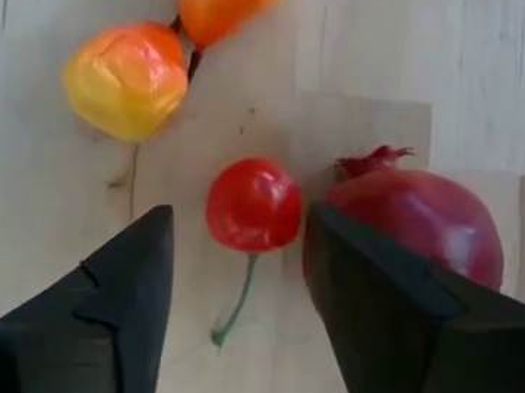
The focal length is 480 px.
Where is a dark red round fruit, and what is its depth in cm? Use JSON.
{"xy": [416, 224], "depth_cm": 10.4}
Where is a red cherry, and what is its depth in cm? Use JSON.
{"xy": [253, 205], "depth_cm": 12.0}
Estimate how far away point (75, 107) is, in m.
0.115
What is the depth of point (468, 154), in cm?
14.5
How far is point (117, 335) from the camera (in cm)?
6.3
